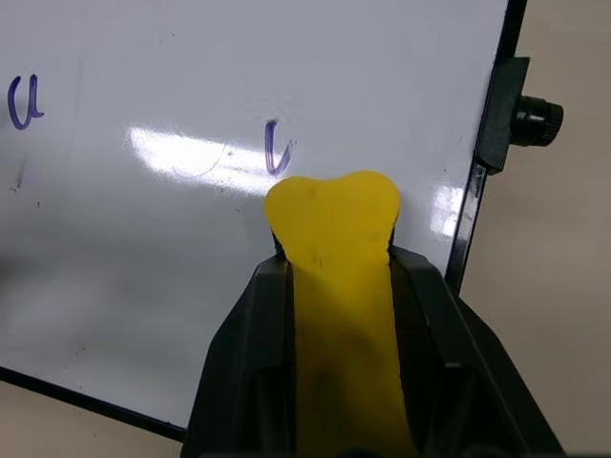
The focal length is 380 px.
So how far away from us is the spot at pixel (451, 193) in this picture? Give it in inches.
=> 4.4 in
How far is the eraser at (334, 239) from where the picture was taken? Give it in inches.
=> 3.8 in
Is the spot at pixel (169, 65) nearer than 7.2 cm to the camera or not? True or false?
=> False
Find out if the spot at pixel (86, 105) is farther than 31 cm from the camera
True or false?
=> False
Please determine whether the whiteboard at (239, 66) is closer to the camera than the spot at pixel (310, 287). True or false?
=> False
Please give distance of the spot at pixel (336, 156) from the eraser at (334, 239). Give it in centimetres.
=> 3.4 cm
